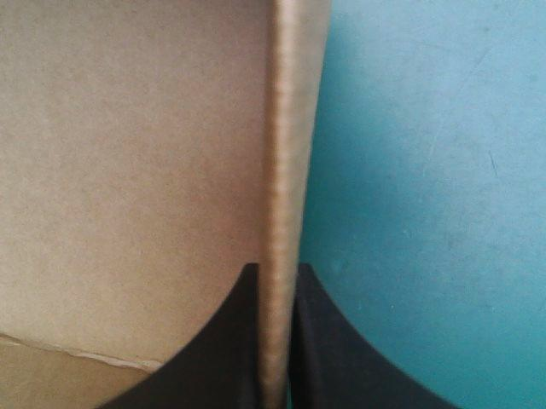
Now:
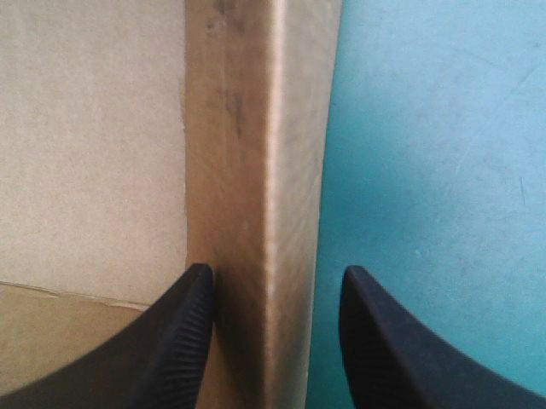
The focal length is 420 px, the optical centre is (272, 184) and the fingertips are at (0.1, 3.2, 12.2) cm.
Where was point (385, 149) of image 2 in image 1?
[364, 139]
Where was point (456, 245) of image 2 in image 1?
[440, 221]
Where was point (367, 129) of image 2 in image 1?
[346, 123]
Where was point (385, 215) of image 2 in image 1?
[371, 200]
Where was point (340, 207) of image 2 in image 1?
[331, 198]
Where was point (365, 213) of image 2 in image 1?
[353, 201]
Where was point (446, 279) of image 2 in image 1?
[435, 254]
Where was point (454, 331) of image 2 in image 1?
[449, 304]
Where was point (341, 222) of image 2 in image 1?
[333, 213]
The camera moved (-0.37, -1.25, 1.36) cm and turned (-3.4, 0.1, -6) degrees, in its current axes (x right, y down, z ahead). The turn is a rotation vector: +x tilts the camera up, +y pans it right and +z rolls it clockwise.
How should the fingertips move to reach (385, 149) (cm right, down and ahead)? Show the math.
Match in image 1: (364, 139)
Lens distortion: small
Corrected for the turn = (364, 139) rotated by (3.4, -0.1, 6) degrees = (369, 124)
Shift in y = 124 - 149 = -25 px
Pixels from centre = 124 - 184 = -60 px
Depth = (focal length * move down - pixels from centre * move ahead) / shift = (420 * (-1.25) - (-60) * 1.36) / (-25) = (-525 - (-81.6)) / (-25) = -443.4 / (-25) = 17.7 cm
Right of the camera = (x - centre x) * depth / focal length = (385 - 272) * 17.7 / 420 = 4.8 cm
Down from the camera = (y - centre y) * depth / focal length = (149 - 184) * 17.7 / 420 = -1.5 cm
From the fingertips = (right, down, depth) - fingertips = (4.8, -1.5, 17.7) - (0.1, 3.2, 12.2) = (4.7, -4.7, 5.5) cm
Between the fingers? no
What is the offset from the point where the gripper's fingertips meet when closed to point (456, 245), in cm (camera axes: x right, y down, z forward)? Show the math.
Match in image 1: (440, 221)
Lens distortion: small
Corrected for the turn = (440, 221) rotated by (3.4, -0.1, 6) degrees = (435, 213)
Shift in y = 213 - 245 = -32 px
Pixels from centre = 213 - 184 = 29 px
Depth = (focal length * move down - pixels from centre * move ahead) / shift = (420 * (-1.25) - 29 * 1.36) / (-32) = (-525 - 39.44) / (-32) = -564.44 / (-32) = 17.6 cm
Right of the camera = (x - centre x) * depth / focal length = (456 - 272) * 17.6 / 420 = 7.7 cm
Down from the camera = (y - centre y) * depth / focal length = (245 - 184) * 17.6 / 420 = 2.6 cm
From the fingertips = (right, down, depth) - fingertips = (7.7, 2.6, 17.6) - (0.1, 3.2, 12.2) = (7.6, -0.6, 5.4) cm
Between the fingers? no
